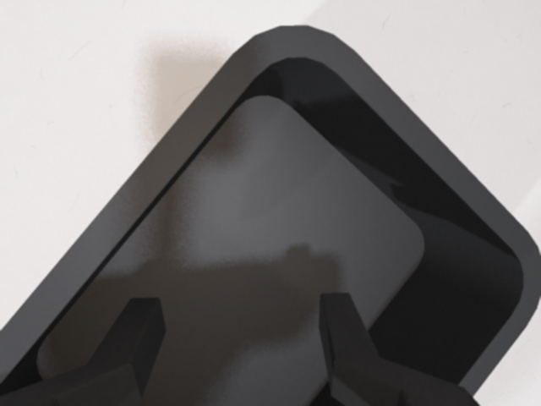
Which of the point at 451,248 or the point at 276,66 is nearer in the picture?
the point at 276,66

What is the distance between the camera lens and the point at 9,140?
4.76 inches

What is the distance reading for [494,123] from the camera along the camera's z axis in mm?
160

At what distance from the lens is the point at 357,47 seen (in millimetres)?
142

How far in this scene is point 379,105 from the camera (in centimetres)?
9.1

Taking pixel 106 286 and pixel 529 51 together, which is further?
pixel 529 51

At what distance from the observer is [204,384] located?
0.467 feet

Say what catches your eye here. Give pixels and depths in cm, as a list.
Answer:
- bin [287, 239]: 14.3 cm

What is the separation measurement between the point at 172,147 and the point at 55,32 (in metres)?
0.081

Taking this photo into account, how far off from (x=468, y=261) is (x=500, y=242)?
0.084ft

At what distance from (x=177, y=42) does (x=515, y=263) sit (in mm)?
142

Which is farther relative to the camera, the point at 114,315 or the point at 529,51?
the point at 529,51

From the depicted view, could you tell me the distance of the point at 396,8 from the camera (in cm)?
14.4

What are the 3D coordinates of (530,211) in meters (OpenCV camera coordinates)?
(0.131, 0.004, 0.170)

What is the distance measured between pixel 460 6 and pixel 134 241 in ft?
0.566

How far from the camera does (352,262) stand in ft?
0.492

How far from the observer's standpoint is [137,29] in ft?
0.410

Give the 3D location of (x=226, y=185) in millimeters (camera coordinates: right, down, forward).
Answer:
(-18, -7, 135)
